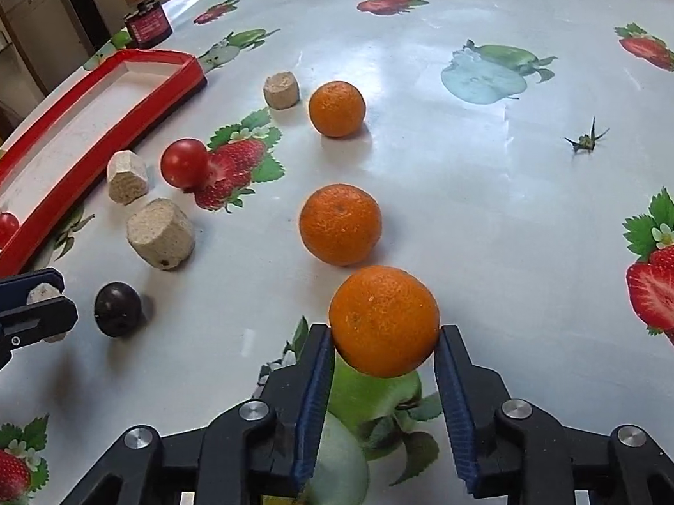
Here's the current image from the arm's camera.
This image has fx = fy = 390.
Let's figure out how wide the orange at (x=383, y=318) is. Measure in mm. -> 33 millimeters or so.
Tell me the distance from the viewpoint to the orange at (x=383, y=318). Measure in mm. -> 108 millimeters.
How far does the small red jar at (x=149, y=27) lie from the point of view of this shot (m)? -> Roughly 0.407 meters from the viewpoint.
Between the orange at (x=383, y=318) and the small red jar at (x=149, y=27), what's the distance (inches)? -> 20.8 inches
